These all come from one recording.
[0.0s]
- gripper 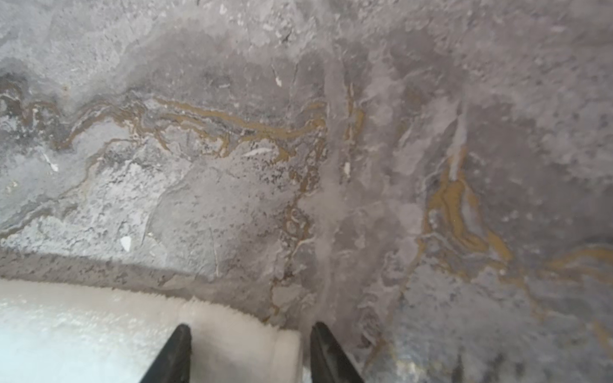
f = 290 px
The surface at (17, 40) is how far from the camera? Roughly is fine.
About 0.10 m.
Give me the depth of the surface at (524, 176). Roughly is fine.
About 0.10 m.
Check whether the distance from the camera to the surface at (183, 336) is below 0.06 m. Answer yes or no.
No.
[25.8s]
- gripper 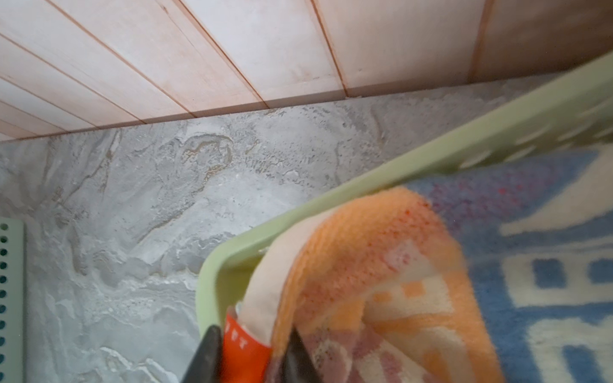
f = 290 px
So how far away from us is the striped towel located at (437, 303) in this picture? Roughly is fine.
About 0.14 m.
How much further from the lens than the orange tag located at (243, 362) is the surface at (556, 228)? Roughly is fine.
About 0.05 m.
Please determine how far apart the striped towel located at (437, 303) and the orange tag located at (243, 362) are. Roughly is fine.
About 0.10 m.
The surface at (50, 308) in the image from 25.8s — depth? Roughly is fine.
About 0.25 m.
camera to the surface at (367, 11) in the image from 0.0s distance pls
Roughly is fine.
About 0.10 m.
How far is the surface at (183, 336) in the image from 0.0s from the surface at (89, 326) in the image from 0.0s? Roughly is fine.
About 0.05 m.
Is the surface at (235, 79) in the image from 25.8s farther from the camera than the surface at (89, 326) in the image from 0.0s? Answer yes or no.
Yes.
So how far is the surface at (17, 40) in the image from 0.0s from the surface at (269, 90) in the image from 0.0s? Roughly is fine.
About 0.12 m.
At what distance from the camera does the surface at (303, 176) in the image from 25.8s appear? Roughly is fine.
About 0.19 m.
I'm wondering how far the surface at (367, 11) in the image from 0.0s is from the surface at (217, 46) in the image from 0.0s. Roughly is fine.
About 0.05 m.
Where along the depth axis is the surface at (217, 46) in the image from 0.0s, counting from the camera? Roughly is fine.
About 0.10 m.
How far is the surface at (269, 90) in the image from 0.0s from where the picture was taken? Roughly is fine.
About 0.10 m.
